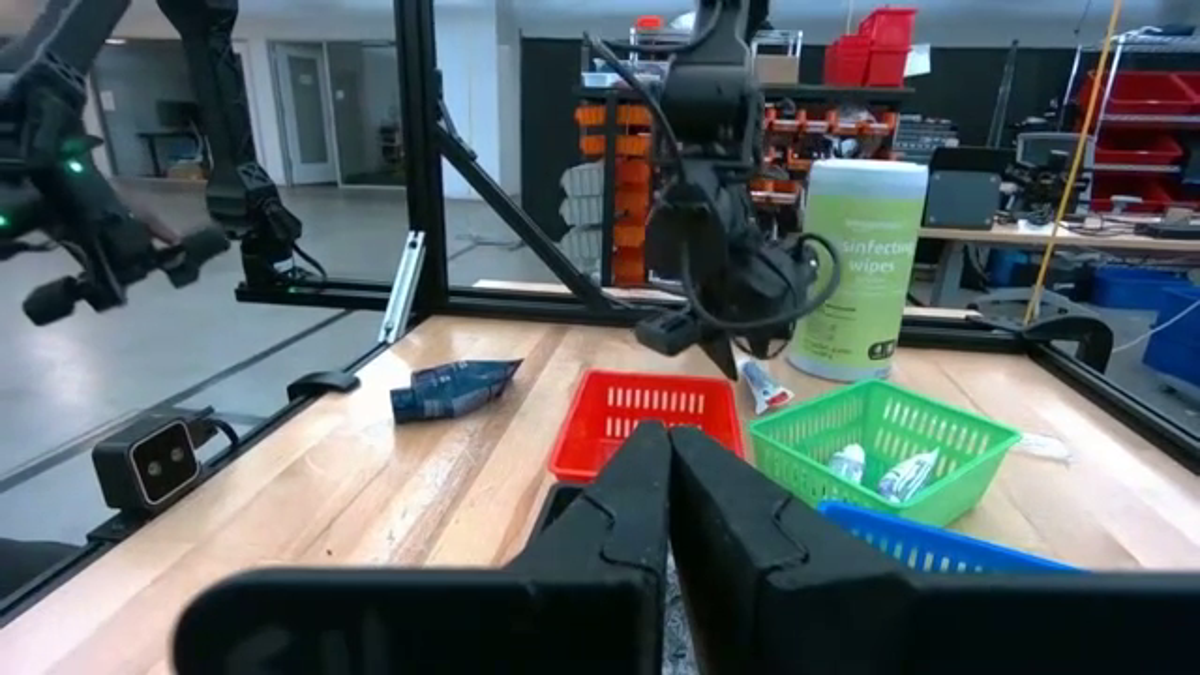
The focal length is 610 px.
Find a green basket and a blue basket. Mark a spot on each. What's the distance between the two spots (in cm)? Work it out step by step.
Green basket: at (872, 413), depth ≈ 48.8 cm
Blue basket: at (930, 550), depth ≈ 29.6 cm
Offset across the image ≈ 7.3 cm
Depth offset = 48.8 − 29.6 = 19.2 cm
Straight-line distance = √(offset across the image² + depth offset²) = √(7.3² + 19.2²) = 20.5 cm
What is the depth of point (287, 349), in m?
3.059
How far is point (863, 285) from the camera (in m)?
0.587
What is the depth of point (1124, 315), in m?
3.455
